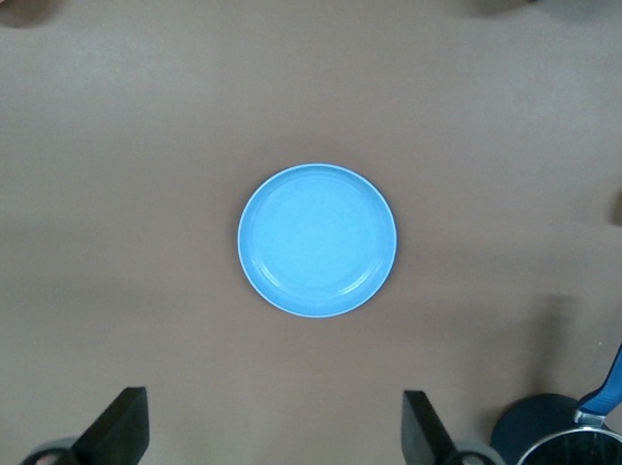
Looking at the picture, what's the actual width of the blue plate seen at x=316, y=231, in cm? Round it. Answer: Just about 20cm.
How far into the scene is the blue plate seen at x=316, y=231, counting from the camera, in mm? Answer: Approximately 561mm.
